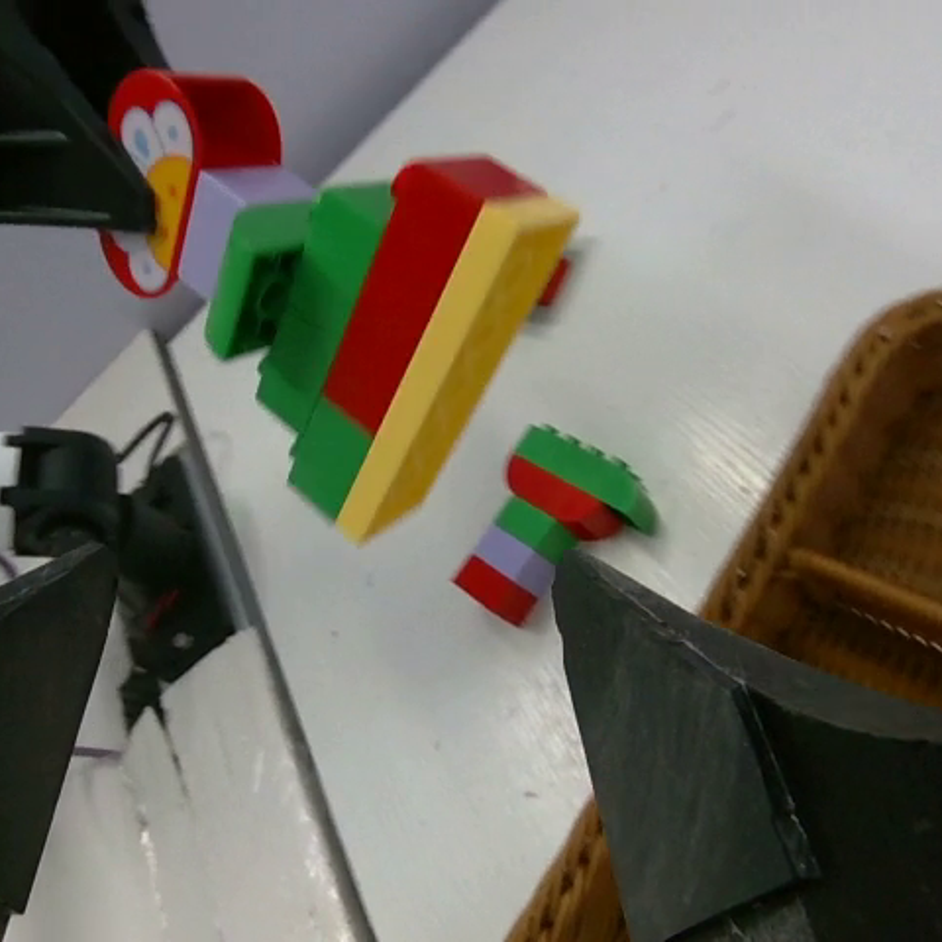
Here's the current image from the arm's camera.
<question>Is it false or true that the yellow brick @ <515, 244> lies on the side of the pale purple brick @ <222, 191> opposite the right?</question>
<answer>false</answer>
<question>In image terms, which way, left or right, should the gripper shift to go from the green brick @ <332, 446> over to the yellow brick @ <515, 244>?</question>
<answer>right</answer>
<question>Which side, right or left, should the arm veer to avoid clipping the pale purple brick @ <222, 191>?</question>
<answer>right</answer>
